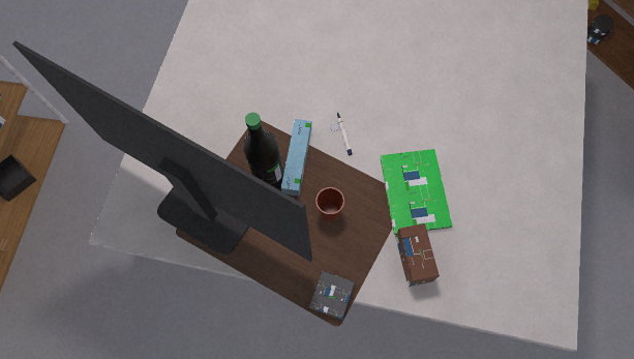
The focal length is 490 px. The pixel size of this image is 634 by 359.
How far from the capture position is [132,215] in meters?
1.21

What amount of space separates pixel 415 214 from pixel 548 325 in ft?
1.28

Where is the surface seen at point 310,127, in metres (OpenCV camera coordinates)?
(-0.016, -0.133, 1.262)

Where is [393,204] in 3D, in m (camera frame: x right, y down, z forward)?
(0.189, 0.061, 1.194)

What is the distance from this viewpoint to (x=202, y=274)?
177.1 cm

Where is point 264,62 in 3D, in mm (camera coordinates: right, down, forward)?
(-147, -327, 1376)

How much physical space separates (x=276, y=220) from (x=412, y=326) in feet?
3.20

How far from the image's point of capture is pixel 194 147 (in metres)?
0.78

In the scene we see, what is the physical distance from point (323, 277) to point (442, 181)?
386mm

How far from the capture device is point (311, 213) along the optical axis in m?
1.20

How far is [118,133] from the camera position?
103.5 cm

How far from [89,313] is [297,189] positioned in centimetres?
102.3

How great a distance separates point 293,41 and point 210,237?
0.61 metres

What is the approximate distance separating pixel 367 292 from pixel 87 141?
4.613 feet

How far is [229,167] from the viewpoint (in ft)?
2.53

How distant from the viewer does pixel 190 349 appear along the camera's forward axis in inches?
65.95

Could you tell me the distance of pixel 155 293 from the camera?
5.743 ft

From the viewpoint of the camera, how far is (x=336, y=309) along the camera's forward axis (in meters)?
1.09
